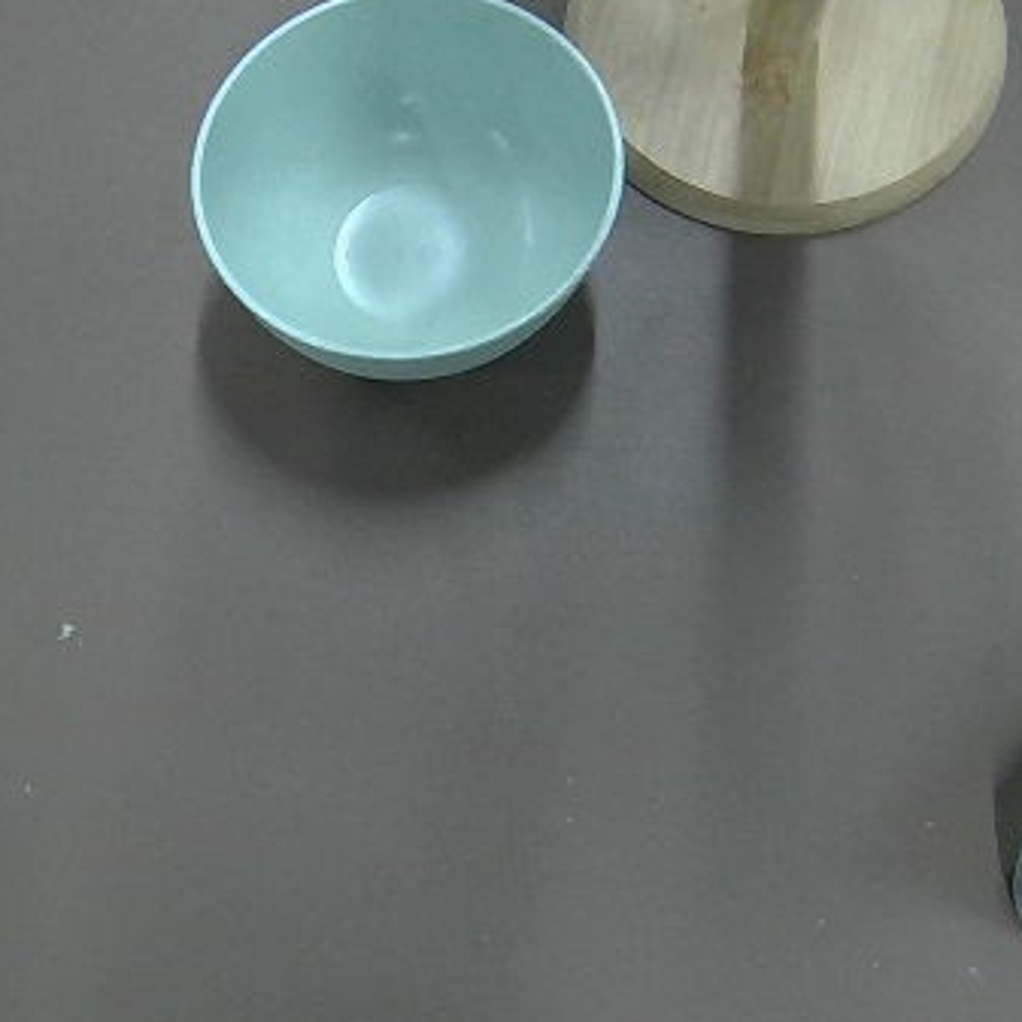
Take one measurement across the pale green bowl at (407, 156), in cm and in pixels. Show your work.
Physical span ≈ 13.0 cm
Edges: (264, 320), (553, 31)
Span in pixels = sqrt((553 - 264)^2 + (320 - 31)^2) = 409 px
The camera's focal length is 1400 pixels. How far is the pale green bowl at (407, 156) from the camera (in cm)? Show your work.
Distance from the camera = focal length * physical span / span in pixels = 1400 * 13.0 / 409 = 44.5 cm
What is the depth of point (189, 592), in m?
0.464
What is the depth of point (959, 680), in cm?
42.9
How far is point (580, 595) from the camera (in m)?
0.450
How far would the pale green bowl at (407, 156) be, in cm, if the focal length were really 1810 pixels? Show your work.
Distance from the camera = focal length * physical span / span in pixels = 1810 * 13.0 / 409 = 57.5 cm
